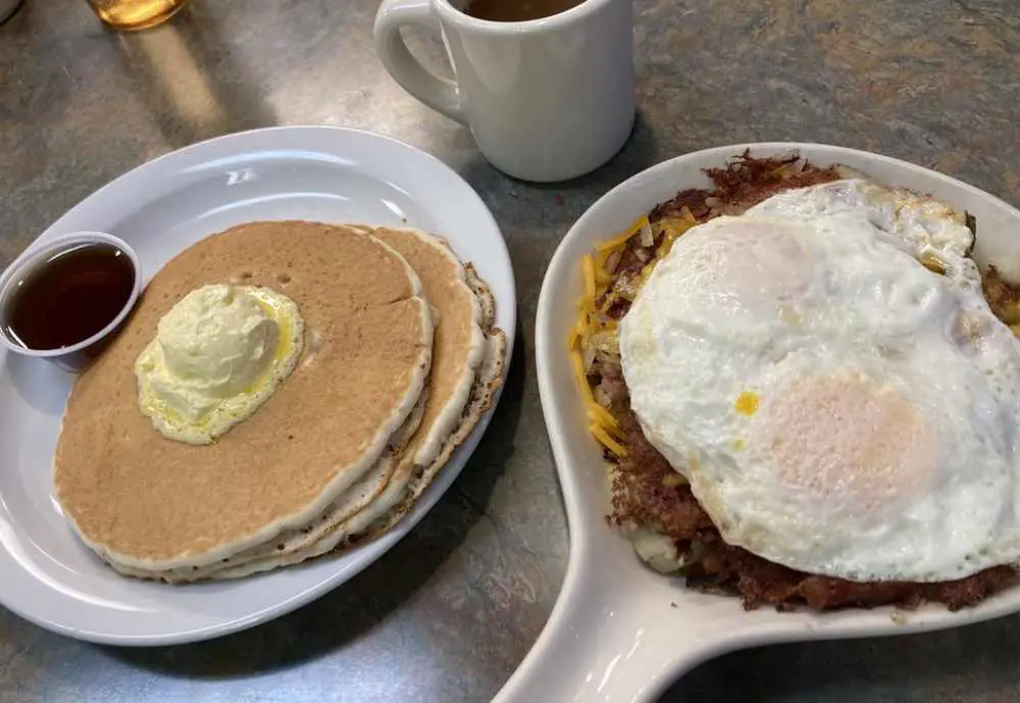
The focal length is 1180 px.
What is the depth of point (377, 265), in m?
0.480
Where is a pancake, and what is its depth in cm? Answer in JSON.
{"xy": [281, 436], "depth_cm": 44.5}
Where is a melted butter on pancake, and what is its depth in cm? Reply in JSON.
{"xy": [216, 359], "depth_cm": 44.5}
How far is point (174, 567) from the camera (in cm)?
42.8
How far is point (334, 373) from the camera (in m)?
0.456
